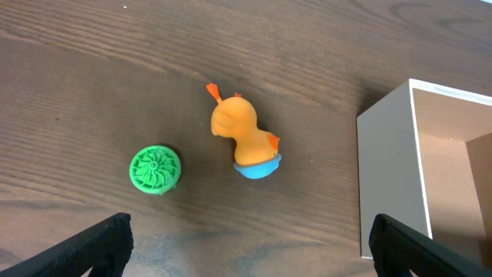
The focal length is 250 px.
the green round toy at (156, 164) grip opening ... 5 cm
